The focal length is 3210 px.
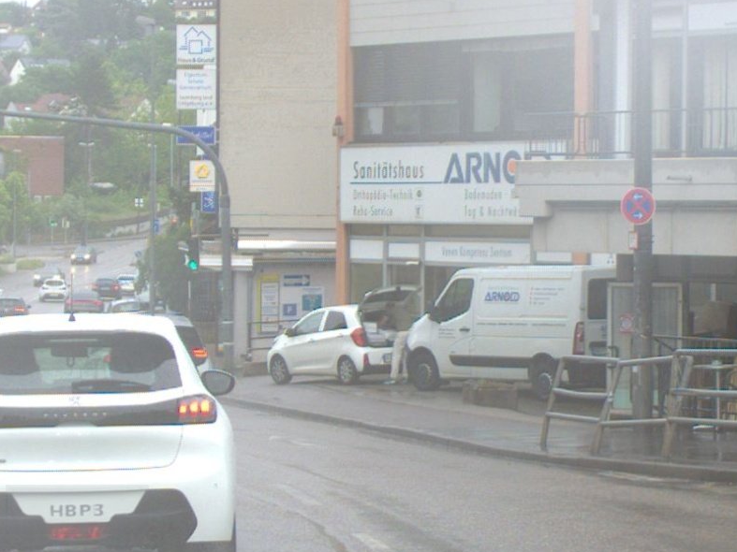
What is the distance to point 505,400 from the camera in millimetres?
51497

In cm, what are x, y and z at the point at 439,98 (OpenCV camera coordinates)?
(144, -358, 6545)

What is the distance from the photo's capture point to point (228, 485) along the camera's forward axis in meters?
16.0

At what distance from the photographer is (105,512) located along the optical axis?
621 inches

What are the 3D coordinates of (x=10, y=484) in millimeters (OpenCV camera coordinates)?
(-1782, 1030, 15915)

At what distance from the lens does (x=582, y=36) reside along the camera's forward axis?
59.3 meters

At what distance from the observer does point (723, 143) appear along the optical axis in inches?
1784

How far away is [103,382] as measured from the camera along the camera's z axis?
1591cm

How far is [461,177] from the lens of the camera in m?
61.8

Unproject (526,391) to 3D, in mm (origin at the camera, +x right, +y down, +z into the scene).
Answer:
(2511, 1829, 51052)

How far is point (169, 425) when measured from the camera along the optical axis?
15928 millimetres

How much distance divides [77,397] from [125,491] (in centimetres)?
52

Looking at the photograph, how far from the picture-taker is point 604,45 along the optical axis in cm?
5852

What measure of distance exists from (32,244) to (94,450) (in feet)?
3.49
